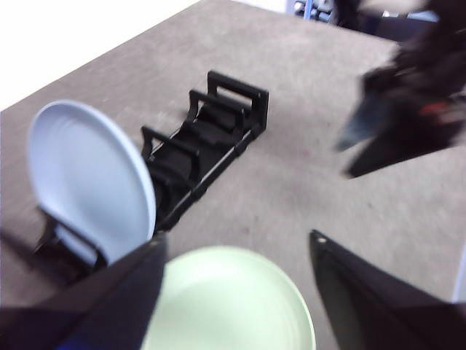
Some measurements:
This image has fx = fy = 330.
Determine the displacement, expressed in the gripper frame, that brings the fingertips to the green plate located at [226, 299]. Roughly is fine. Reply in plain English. 1cm to the left, 20cm down and 19cm forward from the fingertips.
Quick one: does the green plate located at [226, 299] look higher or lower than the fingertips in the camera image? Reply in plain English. In the camera image, the green plate located at [226, 299] appears lower than the fingertips.
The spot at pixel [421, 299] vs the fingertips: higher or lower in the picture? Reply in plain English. In the picture, the spot at pixel [421, 299] appears lower than the fingertips.
